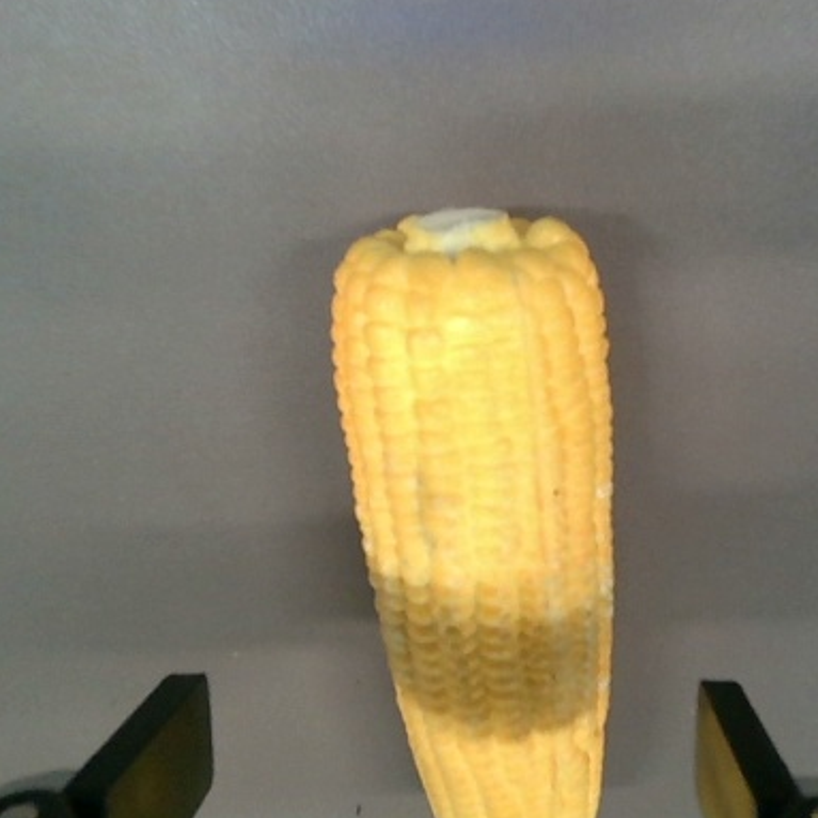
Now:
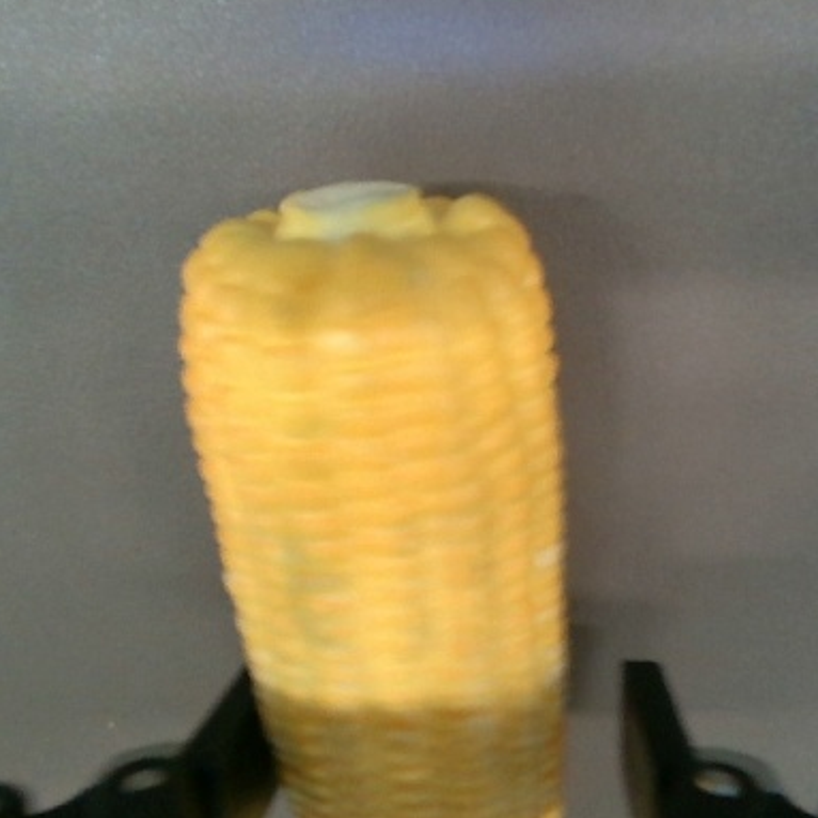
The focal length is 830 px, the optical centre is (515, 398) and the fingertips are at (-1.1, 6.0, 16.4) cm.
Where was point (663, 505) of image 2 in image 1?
[687, 457]
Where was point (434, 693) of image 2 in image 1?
[520, 590]
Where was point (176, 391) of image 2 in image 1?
[314, 370]
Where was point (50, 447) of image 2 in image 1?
[198, 421]
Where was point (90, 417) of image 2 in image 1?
[231, 396]
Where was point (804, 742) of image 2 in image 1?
[806, 651]
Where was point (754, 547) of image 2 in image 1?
[762, 489]
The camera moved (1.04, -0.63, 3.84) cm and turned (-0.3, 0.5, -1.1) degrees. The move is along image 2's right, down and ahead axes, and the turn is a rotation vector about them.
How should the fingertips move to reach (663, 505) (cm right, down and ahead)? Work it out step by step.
Match in image 1: (687, 457)
Lens distortion: small
Without the rotation = (687, 457) rotated by (0.3, -0.5, 1.1) degrees = (678, 456)
Disparity in y = 456 - 505 = -49 px
Pixels from centre = 456 - 398 = 58 px
Depth = (focal length * move down - pixels from centre * move ahead) / disparity = (830 * (-0.63) - 58 * 3.84) / (-49) = (-522.9 - 222.72) / (-49) = -745.62 / (-49) = 15.2 cm
Right of the camera = (x - centre x) * depth / focal length = (663 - 515) * 15.2 / 830 = 2.7 cm
Down from the camera = (y - centre y) * depth / focal length = (505 - 398) * 15.2 / 830 = 2.0 cm
From the fingertips = (right, down, depth) - fingertips = (2.7, 2.0, 15.2) - (-1.1, 6.0, 16.4) = (3.8, -4.0, -1.2) cm
Between the fingers? no
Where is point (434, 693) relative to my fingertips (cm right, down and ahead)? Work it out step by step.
Match in image 1: (520, 590)
Lens distortion: small
Without the rotation = (520, 590) rotated by (0.3, -0.5, 1.1) degrees = (509, 585)
Disparity in y = 585 - 693 = -108 px
Pixels from centre = 585 - 398 = 187 px
Depth = (focal length * move down - pixels from centre * move ahead) / disparity = (830 * (-0.63) - 187 * 3.84) / (-108) = (-522.9 - 718.08) / (-108) = -1240.98 / (-108) = 11.5 cm
Right of the camera = (x - centre x) * depth / focal length = (434 - 515) * 11.5 / 830 = -1.1 cm
Down from the camera = (y - centre y) * depth / focal length = (693 - 398) * 11.5 / 830 = 4.1 cm
From the fingertips = (right, down, depth) - fingertips = (-1.1, 4.1, 11.5) - (-1.1, 6.0, 16.4) = (0.0, -1.9, -4.9) cm
Between the fingers? no
